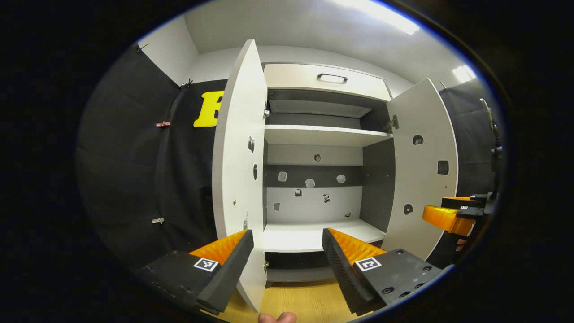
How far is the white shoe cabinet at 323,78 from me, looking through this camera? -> 16.8 in
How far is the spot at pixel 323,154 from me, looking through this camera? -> 28.2 in
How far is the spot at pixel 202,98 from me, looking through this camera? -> 30.9 in
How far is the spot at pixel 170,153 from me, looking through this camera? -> 28.4 in
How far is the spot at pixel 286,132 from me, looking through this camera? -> 19.1 in
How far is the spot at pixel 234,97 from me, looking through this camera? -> 6.8 in
